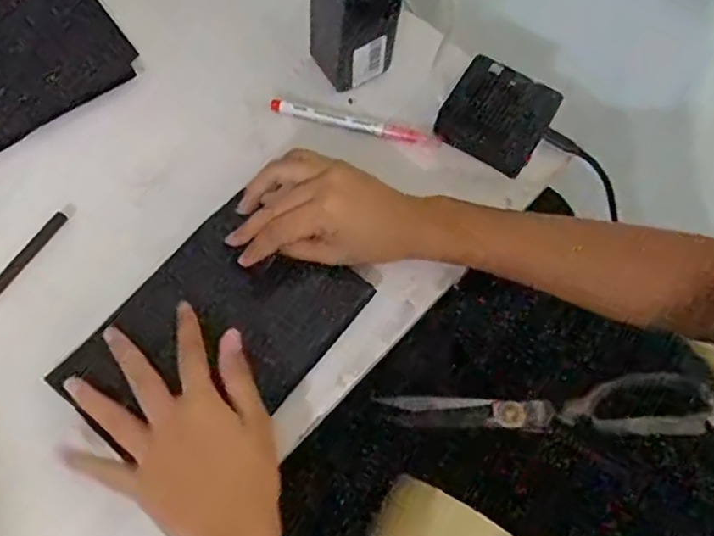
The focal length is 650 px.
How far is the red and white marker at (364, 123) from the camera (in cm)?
52.7
